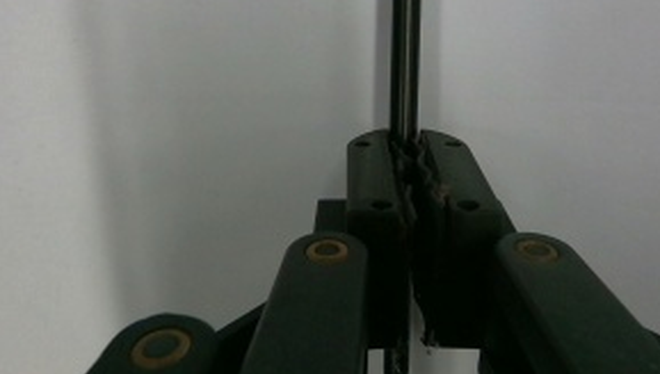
distance from the point at <606, 249> to the point at <533, 295> (inches)?
Answer: 2.4 in
Along the viewing direction, how far away is the point at <339, 272> (inches)?
Answer: 2.7 in
How far off is the point at <181, 33> from whoever took this picture (inches)?
Answer: 4.6 in
camera to the point at <533, 295> distance pls
I need it in inches.
Answer: 2.4 in
What distance is the point at <489, 199> from the camera at (inches)?
Answer: 3.0 in
What distance separates the point at <606, 249> from the camera (inches)?
Answer: 4.3 in
i need the depth for the point at <514, 167>
I need it in inches.
Answer: 4.3 in
